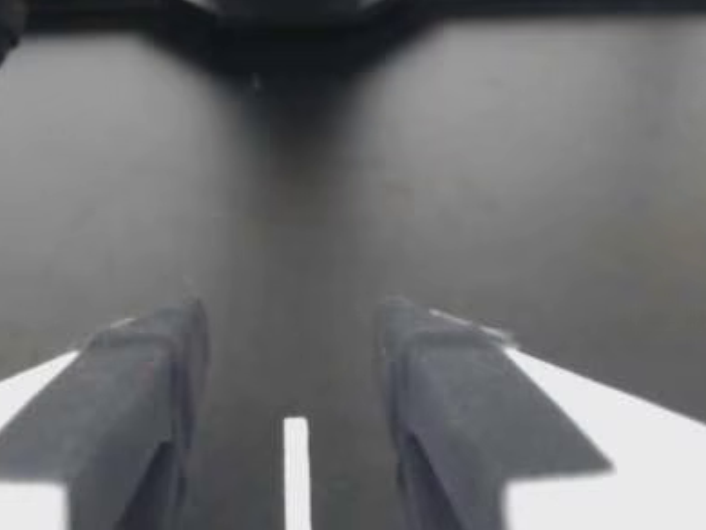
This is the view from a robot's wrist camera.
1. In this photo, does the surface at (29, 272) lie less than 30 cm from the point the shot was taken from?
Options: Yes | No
No
